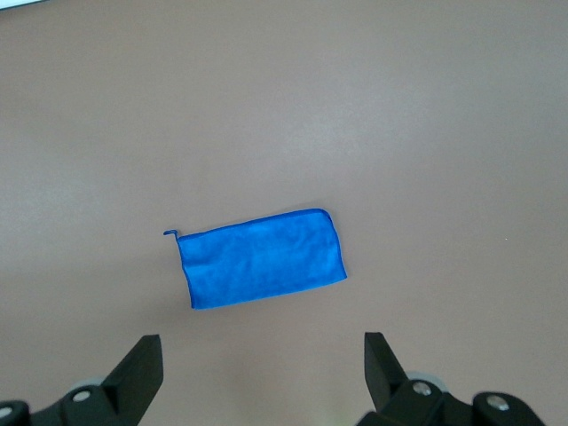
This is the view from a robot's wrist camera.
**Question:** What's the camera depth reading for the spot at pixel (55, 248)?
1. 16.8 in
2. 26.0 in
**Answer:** 2

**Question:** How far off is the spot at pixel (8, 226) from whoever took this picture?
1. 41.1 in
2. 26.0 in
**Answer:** 2

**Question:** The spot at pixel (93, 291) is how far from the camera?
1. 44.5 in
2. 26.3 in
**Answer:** 2

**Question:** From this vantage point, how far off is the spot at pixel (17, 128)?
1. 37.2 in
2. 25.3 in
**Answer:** 2

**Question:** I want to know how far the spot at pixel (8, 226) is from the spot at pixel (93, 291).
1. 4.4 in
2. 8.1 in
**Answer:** 2

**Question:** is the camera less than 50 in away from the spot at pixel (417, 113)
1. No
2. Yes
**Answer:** 2

